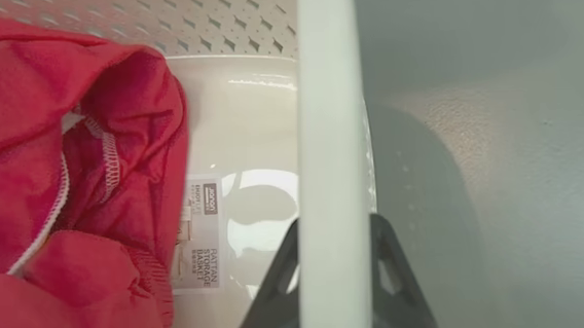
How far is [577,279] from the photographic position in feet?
0.641

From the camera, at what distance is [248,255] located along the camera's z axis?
0.246m

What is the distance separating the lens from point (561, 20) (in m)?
0.212

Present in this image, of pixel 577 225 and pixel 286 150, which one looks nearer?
pixel 577 225

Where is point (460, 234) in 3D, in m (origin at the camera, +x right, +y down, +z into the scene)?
(0.076, 0.031, 0.218)

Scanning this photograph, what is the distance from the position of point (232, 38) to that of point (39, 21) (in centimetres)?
8.5

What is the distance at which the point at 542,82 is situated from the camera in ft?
0.695

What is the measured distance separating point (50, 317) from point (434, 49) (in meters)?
0.194

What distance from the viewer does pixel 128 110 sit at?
25.2 centimetres

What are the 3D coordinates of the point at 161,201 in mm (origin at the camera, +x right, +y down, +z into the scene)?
(-63, 18, 258)

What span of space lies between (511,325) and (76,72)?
0.715 feet

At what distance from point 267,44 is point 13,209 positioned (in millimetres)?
128

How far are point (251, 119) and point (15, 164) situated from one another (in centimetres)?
10.3

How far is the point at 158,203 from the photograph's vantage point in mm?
259

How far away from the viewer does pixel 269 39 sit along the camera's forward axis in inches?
9.09

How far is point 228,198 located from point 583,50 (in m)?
0.177

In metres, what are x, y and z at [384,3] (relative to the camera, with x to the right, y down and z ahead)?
(0.045, -0.077, 0.246)

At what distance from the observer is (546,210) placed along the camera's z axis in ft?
0.670

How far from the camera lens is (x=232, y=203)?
0.257 metres

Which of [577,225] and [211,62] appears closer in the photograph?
[577,225]
